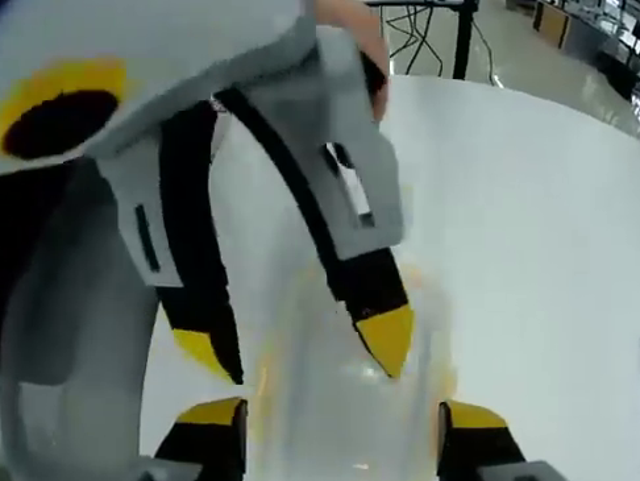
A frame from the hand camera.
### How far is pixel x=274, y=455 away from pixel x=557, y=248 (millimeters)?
351 mm

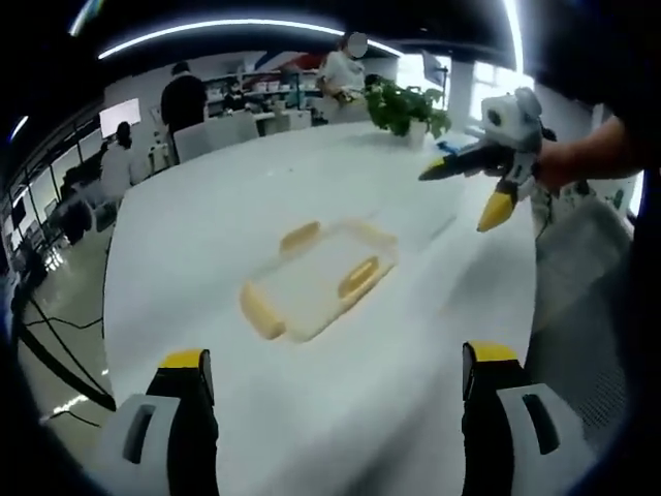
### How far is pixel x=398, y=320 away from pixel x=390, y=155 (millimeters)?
601 mm

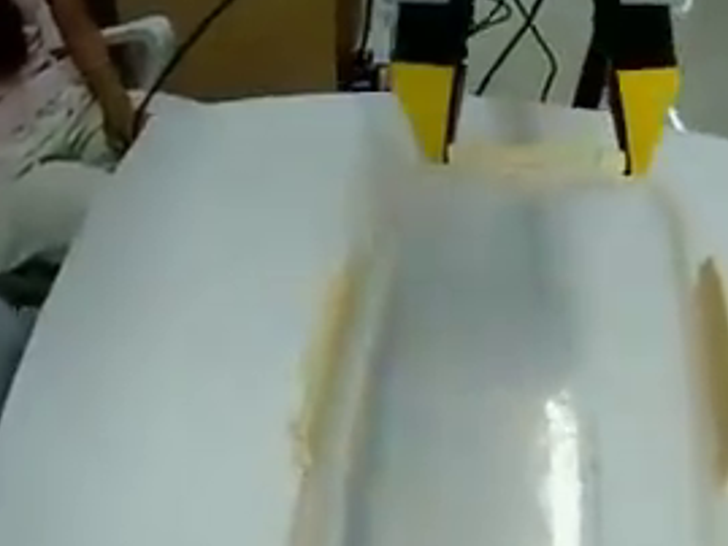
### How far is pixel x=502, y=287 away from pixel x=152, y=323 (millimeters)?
199 mm

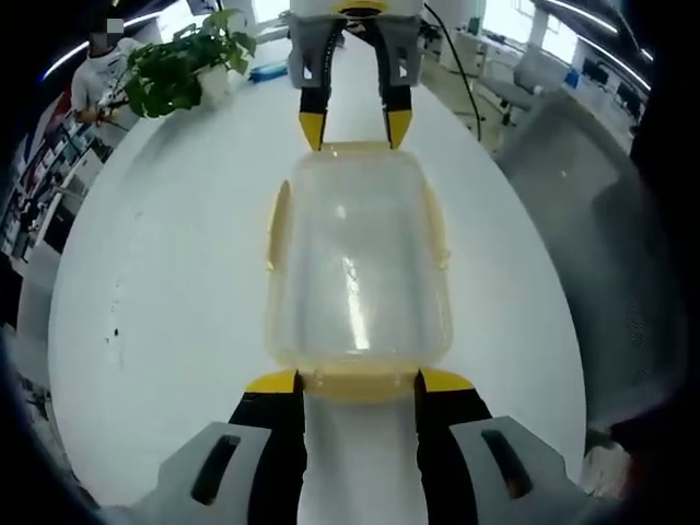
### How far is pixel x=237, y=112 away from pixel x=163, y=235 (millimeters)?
323 mm

